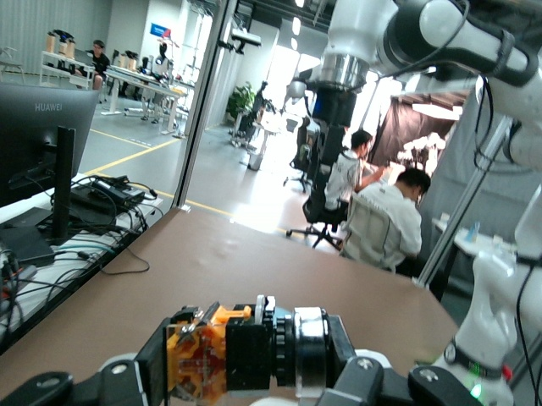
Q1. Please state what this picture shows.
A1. The picture shows a robotic workstation with a brown table, white robot arms and a computer monitor, with several people seated in the room beyond.

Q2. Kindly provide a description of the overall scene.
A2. The scene is a spacious indoor workspace viewed from above a brown tabletop, with black and orange gripper hardware in the foreground and white robot arms on the right. A black monitor and a tangle of cables occupy the left side. In the background, people are seated, and there are desks, office chairs and a green plant on a grey floor with yellow lines.

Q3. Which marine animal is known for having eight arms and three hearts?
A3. The octopus

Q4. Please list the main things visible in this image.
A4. Robot arms, gripper, brown table, monitor, cables, people, chairs, plant

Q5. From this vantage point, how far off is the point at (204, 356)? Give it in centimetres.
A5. Its depth is about 12.7 cm.

